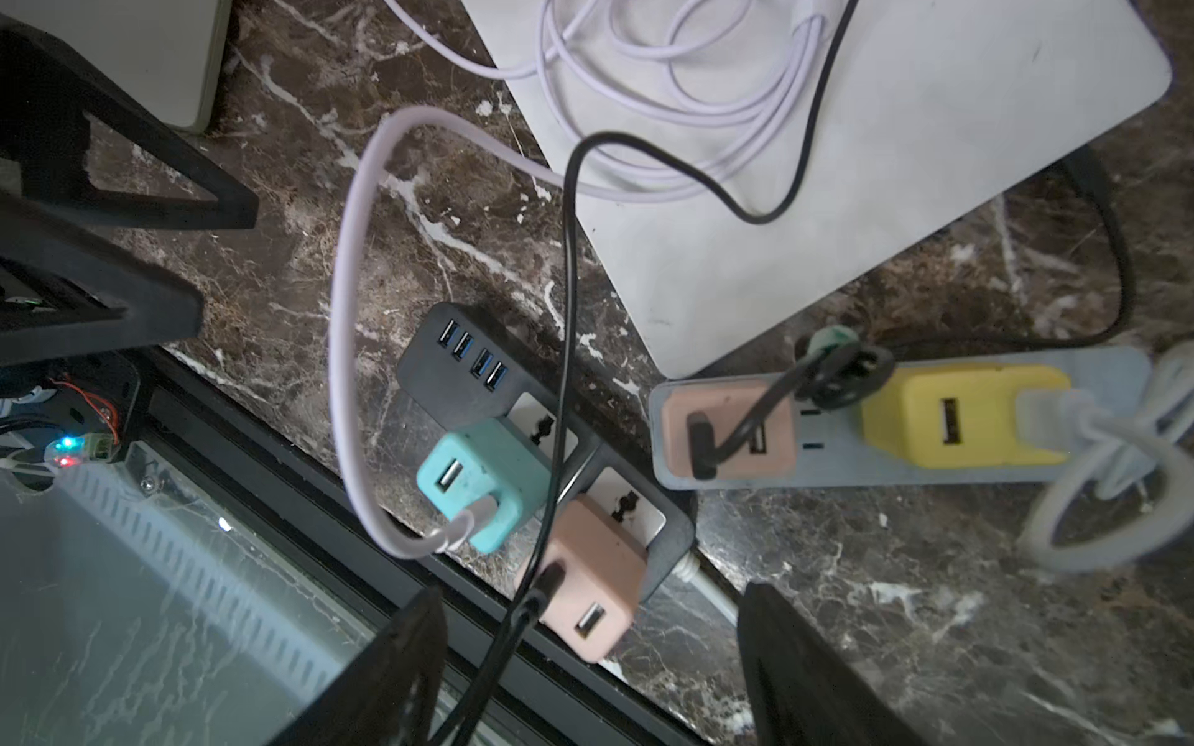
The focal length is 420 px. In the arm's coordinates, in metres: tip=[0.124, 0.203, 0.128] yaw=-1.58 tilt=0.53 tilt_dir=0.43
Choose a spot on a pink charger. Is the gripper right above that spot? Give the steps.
Pink charger: at (594, 575)
Where the gripper would land: (646, 497)
Gap right in the picture ≈ -0.012 m
Gap up in the picture ≈ -0.013 m
Picture right, in the arm's axes = (cos(yaw), sin(yaw)) = (cos(-1.58), sin(-1.58)) = (-0.009, -1.000)
Picture up, in the arm's axes = (-sin(yaw), cos(yaw)) = (1.000, -0.009)
Move = gap right * picture right + gap up * picture up = -0.012 * (-0.009, -1.000) + (-0.013) * (1.000, -0.009) = (-0.013, 0.012) m
Goal = tip + move = (0.124, 0.203) + (-0.013, 0.012) = (0.111, 0.215) m
Length of the move = sqrt((-0.013)^2 + 0.012^2) = 0.018 m
Lined up (within 0.02 m)? 0.018 < 0.02, so yes
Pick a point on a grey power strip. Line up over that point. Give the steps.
Grey power strip: at (834, 452)
Where the gripper would land: (646, 497)
Gap right in the picture ≈ 0.075 m
Gap up in the picture ≈ 0.023 m
Picture right, in the arm's axes = (cos(yaw), sin(yaw)) = (cos(-1.58), sin(-1.58)) = (-0.009, -1.000)
Picture up, in the arm's axes = (-sin(yaw), cos(yaw)) = (1.000, -0.009)
Move = gap right * picture right + gap up * picture up = 0.075 * (-0.009, -1.000) + 0.023 * (1.000, -0.009) = (0.022, -0.075) m
Goal = tip + move = (0.124, 0.203) + (0.022, -0.075) = (0.146, 0.128) m
Length of the move = sqrt(0.022^2 + (-0.075)^2) = 0.078 m
Already lined up (within 0.02 m)? 0.078 >= 0.02, so no
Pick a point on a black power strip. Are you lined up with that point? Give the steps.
Black power strip: at (464, 368)
Where the gripper would land: (646, 497)
Gap right in the picture ≈ -0.087 m
Gap up in the picture ≈ 0.052 m
Picture right, in the arm's axes = (cos(yaw), sin(yaw)) = (cos(-1.58), sin(-1.58)) = (-0.009, -1.000)
Picture up, in the arm's axes = (-sin(yaw), cos(yaw)) = (1.000, -0.009)
Move = gap right * picture right + gap up * picture up = -0.087 * (-0.009, -1.000) + 0.052 * (1.000, -0.009) = (0.053, 0.087) m
Goal = tip + move = (0.124, 0.203) + (0.053, 0.087) = (0.177, 0.290) m
Length of the move = sqrt(0.053^2 + 0.087^2) = 0.102 m
Lined up (within 0.02 m)? 0.102 >= 0.02, so no
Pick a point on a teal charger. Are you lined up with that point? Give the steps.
Teal charger: at (477, 477)
Where the gripper would land: (646, 497)
Gap right in the picture ≈ -0.054 m
Gap up in the picture ≈ 0.016 m
Picture right, in the arm's axes = (cos(yaw), sin(yaw)) = (cos(-1.58), sin(-1.58)) = (-0.009, -1.000)
Picture up, in the arm's axes = (-sin(yaw), cos(yaw)) = (1.000, -0.009)
Move = gap right * picture right + gap up * picture up = -0.054 * (-0.009, -1.000) + 0.016 * (1.000, -0.009) = (0.016, 0.054) m
Goal = tip + move = (0.124, 0.203) + (0.016, 0.054) = (0.140, 0.257) m
Length of the move = sqrt(0.016^2 + 0.054^2) = 0.056 m
Lined up (within 0.02 m)? 0.056 >= 0.02, so no
